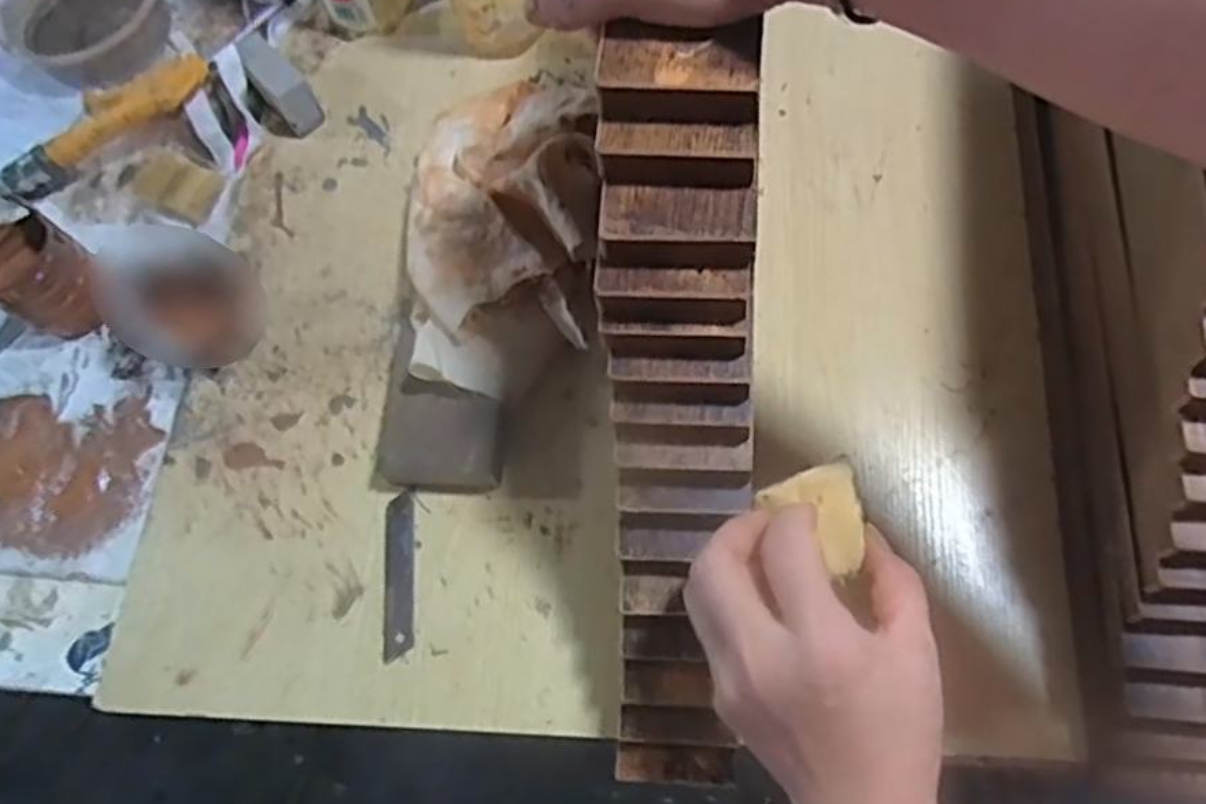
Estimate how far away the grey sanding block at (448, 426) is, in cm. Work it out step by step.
Edge pixels: (379, 435), (502, 435)
True size ≈ 7.3 cm
Size in the image = 502 - 379 = 123 px
Focal length ≈ 840 px
Depth = focal length * true size / size in the image = 840 * 7.3 / 123 = 49.9 cm
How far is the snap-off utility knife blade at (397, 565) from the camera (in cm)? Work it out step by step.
Edge pixels: (401, 491), (398, 658)
True size ≈ 9.7 cm
Size in the image = sqrt((401 - 398)^2 + (658 - 491)^2) = 167 px
Depth = focal length * true size / size in the image = 840 * 9.7 / 167 = 48.8 cm
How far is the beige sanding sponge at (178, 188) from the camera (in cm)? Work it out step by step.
Edge pixels: (134, 167), (215, 205)
True size ≈ 6.3 cm
Size in the image = sqrt((215 - 134)^2 + (205 - 167)^2) = 89 px
Depth = focal length * true size / size in the image = 840 * 6.3 / 89 = 59.5 cm
